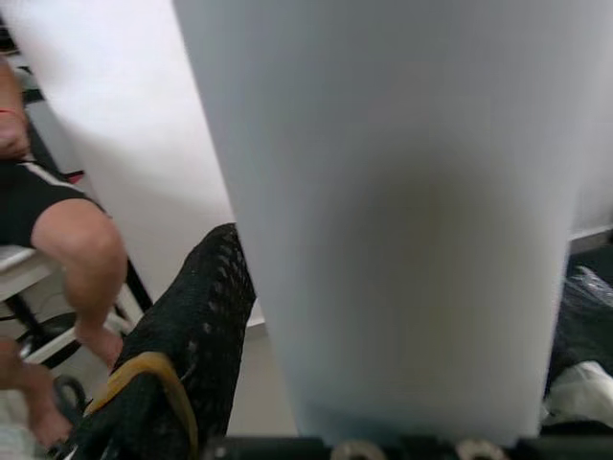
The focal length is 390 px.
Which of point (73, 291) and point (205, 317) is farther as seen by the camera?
point (73, 291)

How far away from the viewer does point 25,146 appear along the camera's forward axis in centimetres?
76.6

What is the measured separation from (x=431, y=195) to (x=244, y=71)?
27mm

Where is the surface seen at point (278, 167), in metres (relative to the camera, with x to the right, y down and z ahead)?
(-0.004, -0.007, 0.047)

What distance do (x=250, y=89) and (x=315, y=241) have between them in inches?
0.80

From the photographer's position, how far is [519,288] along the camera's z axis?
5.8 centimetres

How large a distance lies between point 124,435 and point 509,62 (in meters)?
0.075

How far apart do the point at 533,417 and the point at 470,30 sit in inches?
2.41

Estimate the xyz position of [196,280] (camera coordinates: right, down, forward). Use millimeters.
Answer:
(-20, 9, 68)

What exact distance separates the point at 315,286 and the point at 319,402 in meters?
0.022

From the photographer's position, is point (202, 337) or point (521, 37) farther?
point (202, 337)

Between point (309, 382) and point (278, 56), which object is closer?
point (278, 56)

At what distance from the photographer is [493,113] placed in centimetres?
4.4

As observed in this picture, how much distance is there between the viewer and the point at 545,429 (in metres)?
0.063

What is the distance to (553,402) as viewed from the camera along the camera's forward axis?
0.209 ft

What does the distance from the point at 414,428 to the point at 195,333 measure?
1.53 inches

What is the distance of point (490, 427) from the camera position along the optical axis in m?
0.063

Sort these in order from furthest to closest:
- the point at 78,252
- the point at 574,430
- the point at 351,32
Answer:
1. the point at 78,252
2. the point at 574,430
3. the point at 351,32

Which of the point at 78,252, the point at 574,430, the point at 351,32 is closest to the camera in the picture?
the point at 351,32

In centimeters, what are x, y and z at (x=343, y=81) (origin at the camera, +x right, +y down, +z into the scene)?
(0.4, -1.6, 4.2)

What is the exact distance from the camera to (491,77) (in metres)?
0.042

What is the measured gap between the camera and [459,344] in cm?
6.0

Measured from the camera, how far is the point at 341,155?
0.045m
